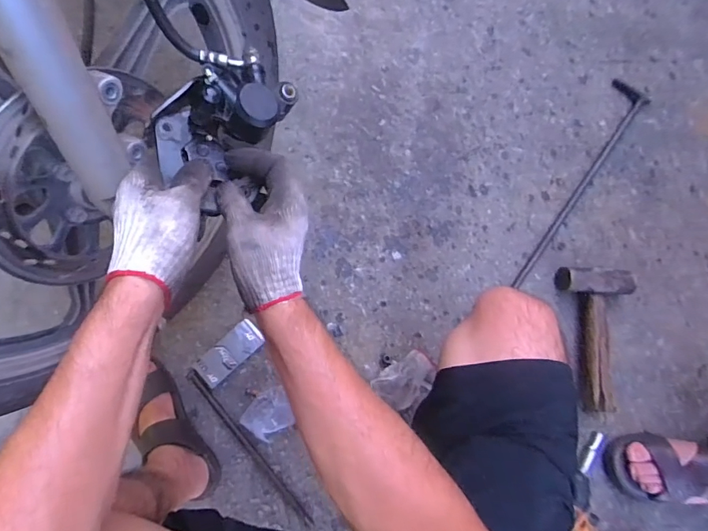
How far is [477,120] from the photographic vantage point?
2.852ft

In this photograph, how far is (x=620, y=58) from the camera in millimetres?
963

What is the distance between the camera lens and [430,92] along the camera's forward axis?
2.833 ft

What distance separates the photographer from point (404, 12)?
0.87m

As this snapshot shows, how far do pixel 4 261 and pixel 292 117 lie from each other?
1.931 feet

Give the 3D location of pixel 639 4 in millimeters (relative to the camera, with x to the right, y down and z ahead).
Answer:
(617, -569, 999)

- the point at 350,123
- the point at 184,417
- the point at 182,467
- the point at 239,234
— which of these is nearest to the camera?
the point at 239,234

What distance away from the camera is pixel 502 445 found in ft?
1.66

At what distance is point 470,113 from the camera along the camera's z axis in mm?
866

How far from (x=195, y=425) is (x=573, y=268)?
29.91 inches

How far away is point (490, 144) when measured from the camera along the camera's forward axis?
0.88m

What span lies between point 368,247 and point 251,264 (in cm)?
49.1

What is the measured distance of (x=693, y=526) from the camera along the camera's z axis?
0.90 meters

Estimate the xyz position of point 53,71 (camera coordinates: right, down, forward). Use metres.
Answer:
(-0.200, -0.129, 0.267)

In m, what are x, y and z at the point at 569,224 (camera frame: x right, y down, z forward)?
(0.427, -0.083, 0.902)

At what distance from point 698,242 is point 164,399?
1104mm

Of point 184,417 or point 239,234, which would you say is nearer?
point 239,234

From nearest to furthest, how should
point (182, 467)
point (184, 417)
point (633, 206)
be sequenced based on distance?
point (182, 467), point (184, 417), point (633, 206)

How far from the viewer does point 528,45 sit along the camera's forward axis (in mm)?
909

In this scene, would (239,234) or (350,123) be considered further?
(350,123)

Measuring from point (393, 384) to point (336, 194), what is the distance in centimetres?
36.4

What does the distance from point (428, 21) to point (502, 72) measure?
0.18 m

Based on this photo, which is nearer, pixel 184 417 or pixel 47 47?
pixel 47 47
